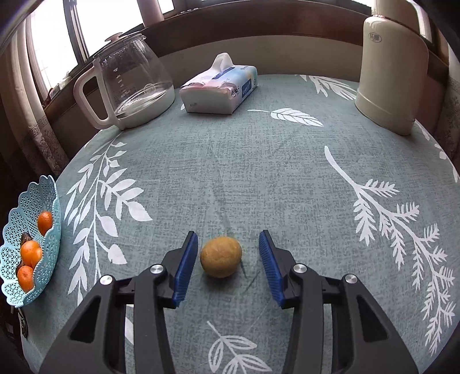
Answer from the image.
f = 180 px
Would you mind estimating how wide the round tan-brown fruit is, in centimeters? About 2.7 cm.
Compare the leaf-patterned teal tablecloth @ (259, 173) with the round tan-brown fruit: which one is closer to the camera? The round tan-brown fruit.
